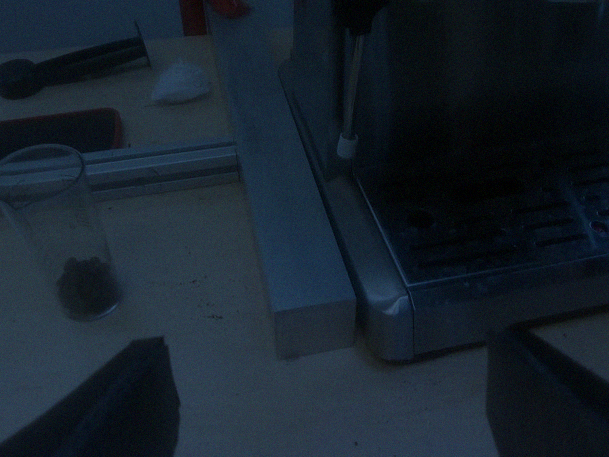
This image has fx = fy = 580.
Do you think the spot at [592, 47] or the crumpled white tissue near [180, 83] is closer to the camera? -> spot at [592, 47]
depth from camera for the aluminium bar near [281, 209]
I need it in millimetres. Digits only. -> 396
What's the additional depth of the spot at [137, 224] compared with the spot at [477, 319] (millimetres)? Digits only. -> 105
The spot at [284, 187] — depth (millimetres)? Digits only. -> 412
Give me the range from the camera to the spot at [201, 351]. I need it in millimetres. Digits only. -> 376
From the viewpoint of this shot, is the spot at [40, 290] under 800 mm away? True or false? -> true
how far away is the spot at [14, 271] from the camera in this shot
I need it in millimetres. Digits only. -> 423
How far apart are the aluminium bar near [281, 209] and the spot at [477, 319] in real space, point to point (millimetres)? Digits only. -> 147
